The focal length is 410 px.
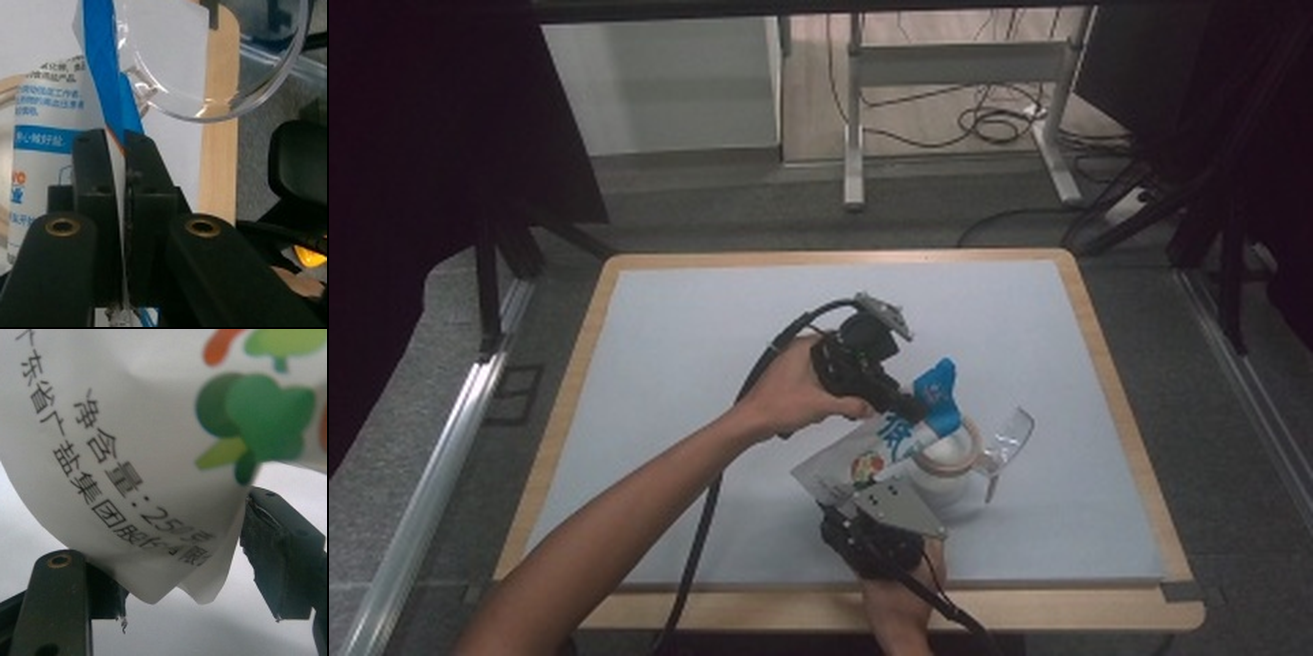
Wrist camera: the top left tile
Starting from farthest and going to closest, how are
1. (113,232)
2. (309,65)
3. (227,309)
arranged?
(309,65)
(113,232)
(227,309)

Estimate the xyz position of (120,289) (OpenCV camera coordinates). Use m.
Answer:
(-0.009, 0.027, 0.089)

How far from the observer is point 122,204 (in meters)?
0.09

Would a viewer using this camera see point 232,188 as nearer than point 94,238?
No

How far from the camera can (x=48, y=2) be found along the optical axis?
0.32 meters

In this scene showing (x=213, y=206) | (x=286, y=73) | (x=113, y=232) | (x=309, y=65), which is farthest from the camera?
(x=309, y=65)

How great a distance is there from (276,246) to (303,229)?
0.09 metres

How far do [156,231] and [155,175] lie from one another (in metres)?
0.01

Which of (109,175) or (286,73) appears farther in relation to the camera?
(286,73)

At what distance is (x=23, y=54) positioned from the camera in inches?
11.38

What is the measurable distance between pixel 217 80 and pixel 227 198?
112mm

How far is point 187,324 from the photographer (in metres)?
0.07

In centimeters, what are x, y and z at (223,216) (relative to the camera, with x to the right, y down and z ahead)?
(4.3, 4.0, 32.4)

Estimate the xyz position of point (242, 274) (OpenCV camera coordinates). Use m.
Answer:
(0.012, 0.018, 0.068)

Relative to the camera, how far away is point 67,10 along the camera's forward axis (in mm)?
324

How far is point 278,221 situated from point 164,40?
269 mm

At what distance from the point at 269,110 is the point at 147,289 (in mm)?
1285

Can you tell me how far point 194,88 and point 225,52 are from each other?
0.08 meters

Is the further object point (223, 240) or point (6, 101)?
point (6, 101)

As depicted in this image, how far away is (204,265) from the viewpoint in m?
0.07

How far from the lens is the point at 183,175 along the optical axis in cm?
31.5

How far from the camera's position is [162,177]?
9.3cm

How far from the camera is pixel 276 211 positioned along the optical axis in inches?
20.11
